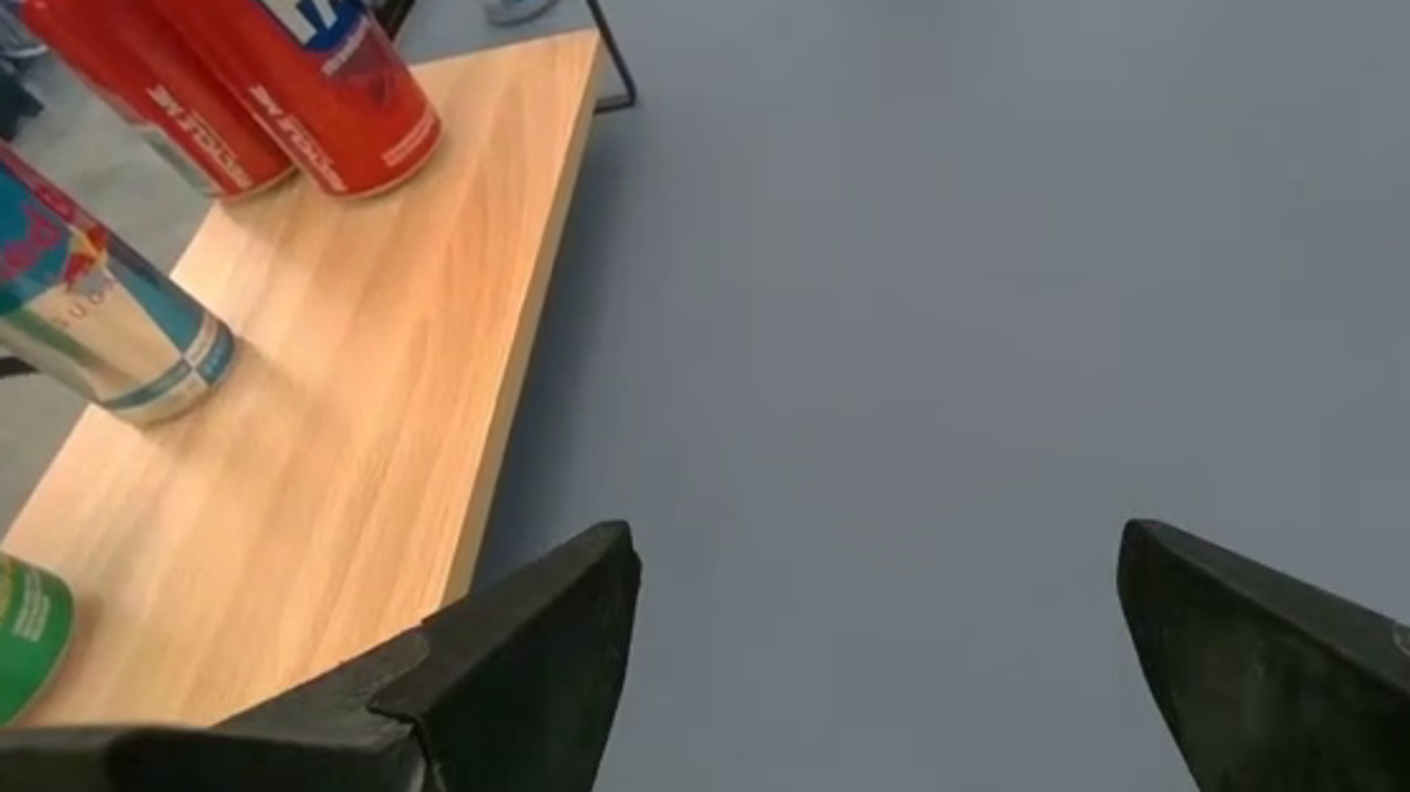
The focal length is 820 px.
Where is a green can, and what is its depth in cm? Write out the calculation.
Location: (26, 593)
Edge pixels: (29, 565), (29, 704)
Span in pixels = 704 - 565 = 139 px
True span ≈ 4.3 cm
Depth = focal length * true span / span in pixels = 820 * 4.3 / 139 = 25.4 cm
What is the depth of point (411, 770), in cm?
5.7
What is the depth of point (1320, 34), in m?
0.385
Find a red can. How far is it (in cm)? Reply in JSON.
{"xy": [269, 11], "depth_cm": 32.0}
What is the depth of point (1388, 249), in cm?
30.9
